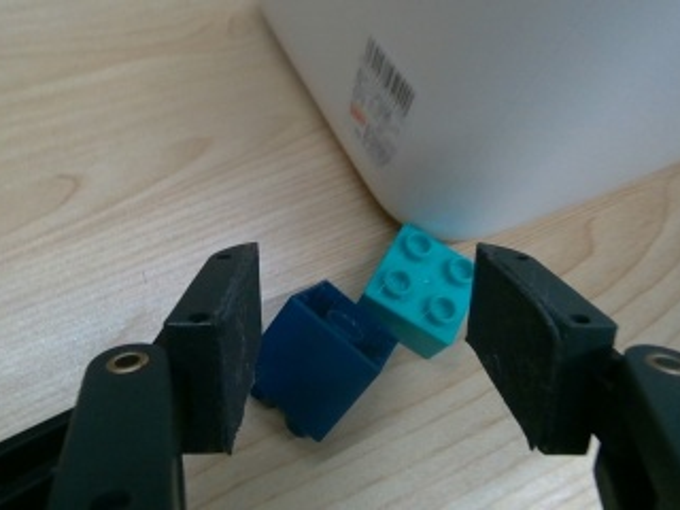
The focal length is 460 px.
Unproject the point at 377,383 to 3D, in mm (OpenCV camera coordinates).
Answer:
(12, 42, 152)

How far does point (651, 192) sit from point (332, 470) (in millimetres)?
190

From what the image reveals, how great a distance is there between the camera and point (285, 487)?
0.133 m

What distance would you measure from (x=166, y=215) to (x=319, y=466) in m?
0.099

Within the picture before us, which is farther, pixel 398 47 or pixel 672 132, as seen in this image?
pixel 672 132

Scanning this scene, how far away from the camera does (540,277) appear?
0.087 meters

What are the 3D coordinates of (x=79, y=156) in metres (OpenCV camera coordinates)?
(-0.097, -0.037, 0.167)

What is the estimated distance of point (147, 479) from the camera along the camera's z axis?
0.157ft

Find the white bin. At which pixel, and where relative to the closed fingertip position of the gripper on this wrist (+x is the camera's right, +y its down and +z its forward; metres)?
(549, 96), offset (0.041, -0.042, -0.012)

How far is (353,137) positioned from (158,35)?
0.358 feet

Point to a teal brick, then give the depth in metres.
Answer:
[417, 287], 0.149 metres

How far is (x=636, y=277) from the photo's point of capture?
19.3 cm

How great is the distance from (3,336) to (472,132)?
0.485ft

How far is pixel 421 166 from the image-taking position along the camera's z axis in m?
0.138

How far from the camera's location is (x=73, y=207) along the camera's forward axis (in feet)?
0.518

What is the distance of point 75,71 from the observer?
0.604ft

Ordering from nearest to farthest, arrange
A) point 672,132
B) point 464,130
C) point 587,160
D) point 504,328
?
point 504,328, point 464,130, point 587,160, point 672,132

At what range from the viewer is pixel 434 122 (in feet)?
0.405

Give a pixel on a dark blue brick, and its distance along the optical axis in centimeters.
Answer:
(317,360), 12.5 centimeters

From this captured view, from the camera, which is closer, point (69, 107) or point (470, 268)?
point (470, 268)
